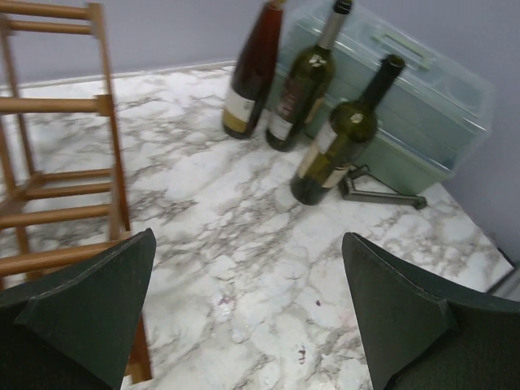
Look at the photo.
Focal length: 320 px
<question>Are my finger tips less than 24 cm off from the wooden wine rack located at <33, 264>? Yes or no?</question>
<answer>Yes</answer>
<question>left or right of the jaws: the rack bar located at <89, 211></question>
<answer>Left</answer>
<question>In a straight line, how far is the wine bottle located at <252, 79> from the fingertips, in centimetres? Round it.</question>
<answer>44 cm</answer>
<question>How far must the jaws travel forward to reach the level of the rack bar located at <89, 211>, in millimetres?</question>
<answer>109 mm</answer>
